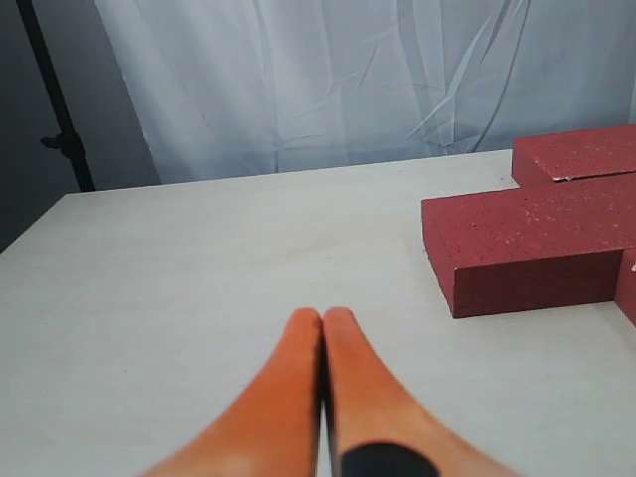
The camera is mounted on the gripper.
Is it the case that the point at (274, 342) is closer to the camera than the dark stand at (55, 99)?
Yep.
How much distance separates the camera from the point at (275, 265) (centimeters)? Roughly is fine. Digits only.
49
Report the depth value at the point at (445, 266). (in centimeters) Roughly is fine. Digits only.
40
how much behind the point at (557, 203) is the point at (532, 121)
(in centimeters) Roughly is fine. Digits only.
26
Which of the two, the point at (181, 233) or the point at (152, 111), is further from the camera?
point at (152, 111)
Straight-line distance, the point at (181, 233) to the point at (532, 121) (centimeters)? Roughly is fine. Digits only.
51
